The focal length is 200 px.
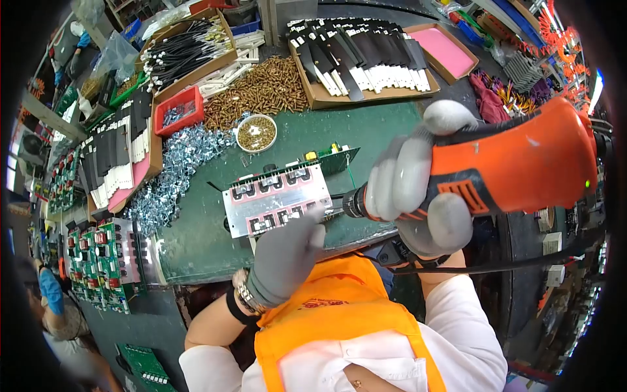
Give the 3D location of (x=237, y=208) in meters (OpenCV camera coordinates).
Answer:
(-0.122, 0.031, 0.307)

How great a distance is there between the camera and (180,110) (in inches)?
17.27

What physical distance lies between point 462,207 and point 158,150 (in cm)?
56.9

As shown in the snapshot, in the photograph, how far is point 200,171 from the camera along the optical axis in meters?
0.431

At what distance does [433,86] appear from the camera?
0.500 metres

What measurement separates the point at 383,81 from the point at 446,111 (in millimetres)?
521

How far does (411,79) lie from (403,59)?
0.229 feet

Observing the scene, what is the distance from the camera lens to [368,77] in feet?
1.608

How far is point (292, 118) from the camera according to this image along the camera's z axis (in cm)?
47.2

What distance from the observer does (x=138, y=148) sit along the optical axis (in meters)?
0.398

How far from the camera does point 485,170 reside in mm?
68

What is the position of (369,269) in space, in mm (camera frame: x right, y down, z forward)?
(143, 208, 473)

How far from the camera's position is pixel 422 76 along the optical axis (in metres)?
0.506

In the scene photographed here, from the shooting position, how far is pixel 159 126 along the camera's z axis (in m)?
0.397

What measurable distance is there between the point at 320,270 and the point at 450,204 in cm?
43.3

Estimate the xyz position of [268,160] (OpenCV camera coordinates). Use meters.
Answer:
(-0.102, -0.065, 0.449)

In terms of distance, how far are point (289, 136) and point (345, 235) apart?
0.260 metres
